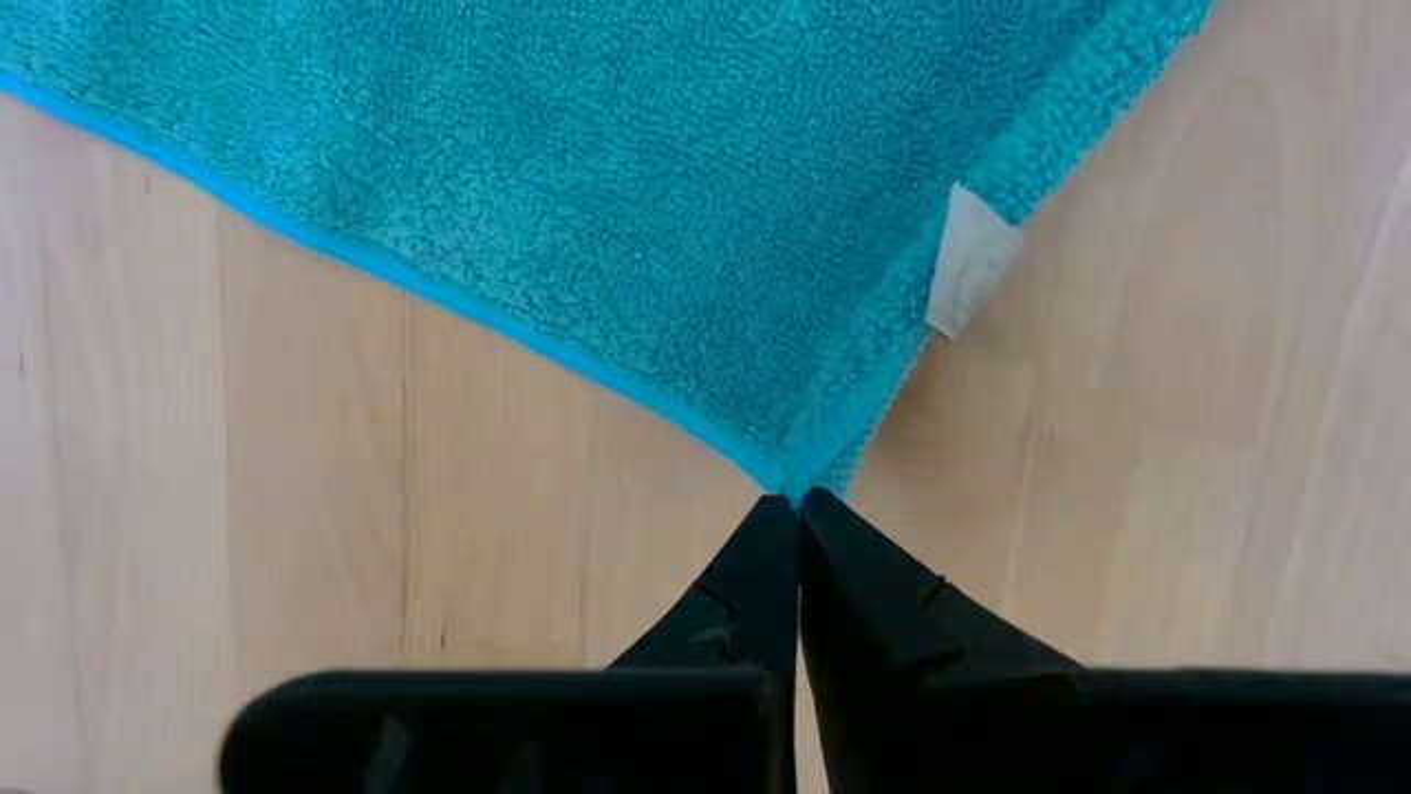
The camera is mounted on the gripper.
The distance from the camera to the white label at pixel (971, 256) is 13 cm.
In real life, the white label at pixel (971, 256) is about 2 cm long.
